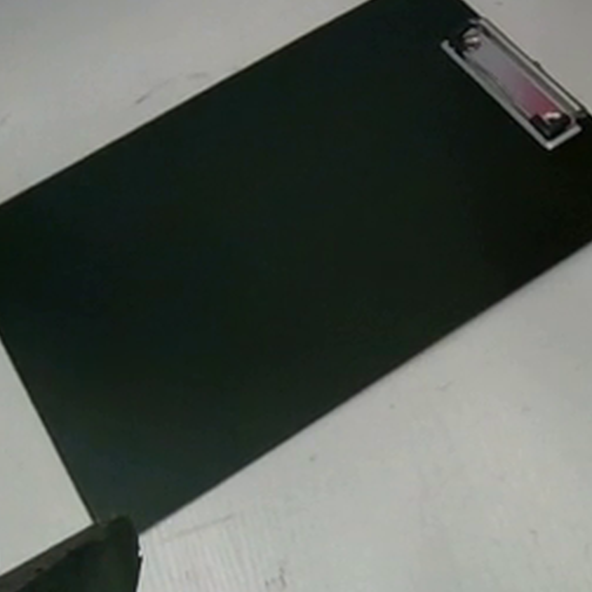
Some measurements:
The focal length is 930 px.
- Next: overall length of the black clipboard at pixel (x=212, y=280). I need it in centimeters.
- 30.6 centimeters.
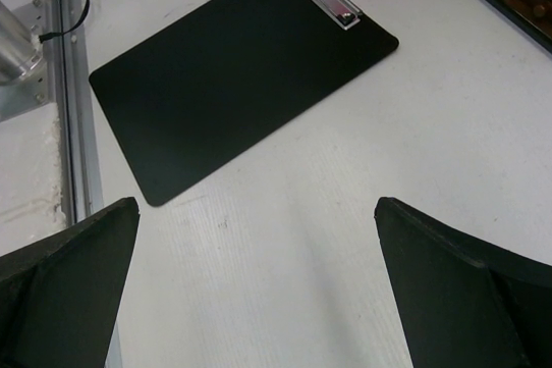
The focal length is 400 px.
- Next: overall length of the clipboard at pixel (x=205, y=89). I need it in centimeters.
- 30.5 centimeters.
